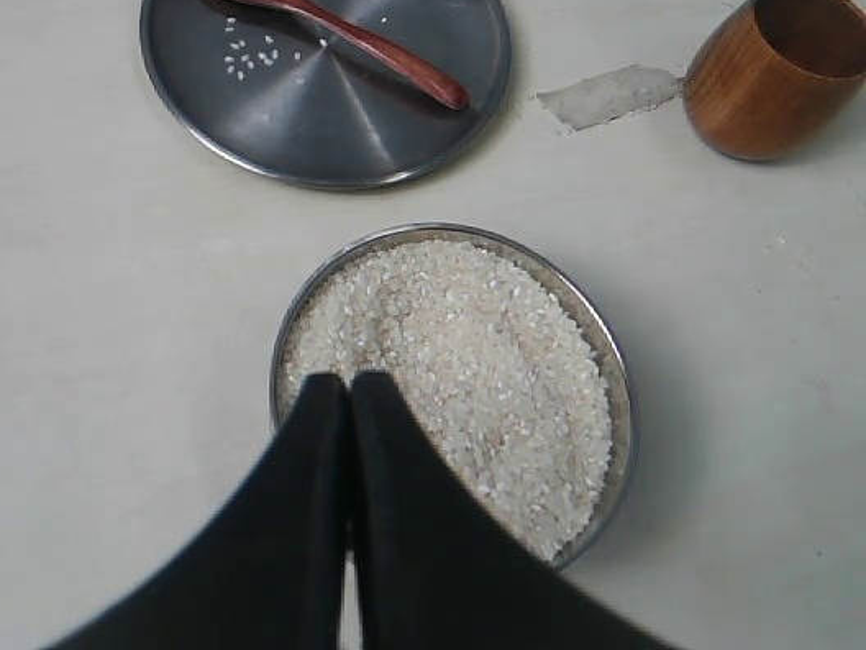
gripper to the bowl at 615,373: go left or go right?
Right.
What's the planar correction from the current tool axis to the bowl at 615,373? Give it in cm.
10.6 cm to the right; 9.6 cm down.
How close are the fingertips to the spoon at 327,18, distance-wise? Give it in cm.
About 35.0 cm.
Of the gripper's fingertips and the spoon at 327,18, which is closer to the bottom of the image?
The gripper's fingertips.
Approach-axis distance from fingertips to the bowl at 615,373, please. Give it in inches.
About 6.9 in.
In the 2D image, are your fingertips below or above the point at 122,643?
Above.
